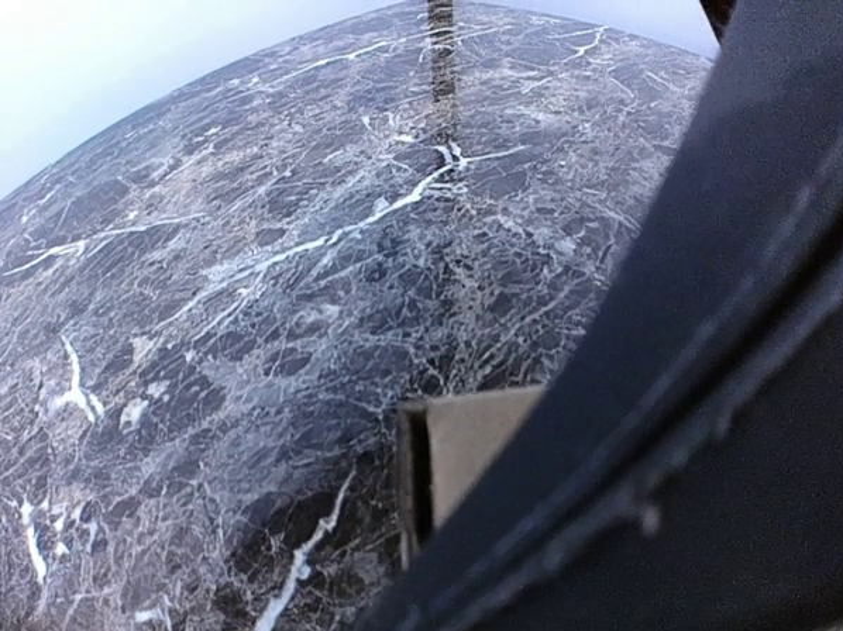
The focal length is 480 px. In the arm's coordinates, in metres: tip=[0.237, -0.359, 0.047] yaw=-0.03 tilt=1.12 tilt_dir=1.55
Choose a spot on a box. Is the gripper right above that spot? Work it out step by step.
Box: pixel (448, 435)
Spot straight below the gripper: (450, 596)
Offset right in the picture ~ 0.002 m
Offset up in the picture ~ 0.010 m
Picture right, in the arm's axes = (cos(yaw), sin(yaw)) = (cos(-0.03), sin(-0.03)) = (1.000, -0.030)
Picture up, in the arm's axes = (-sin(yaw), cos(yaw)) = (0.030, 1.000)
Move = offset right * picture right + offset up * picture up = 0.002 * (1.000, -0.030) + 0.010 * (0.030, 1.000) = (0.002, 0.010) m
Target = tip + move = (0.237, -0.359) + (0.002, 0.010) = (0.239, -0.349) m
Distance to move = sqrt(0.002**2 + 0.010**2) = 0.010 m
Lined up (within 0.02 m)? 0.010 < 0.02, so yes
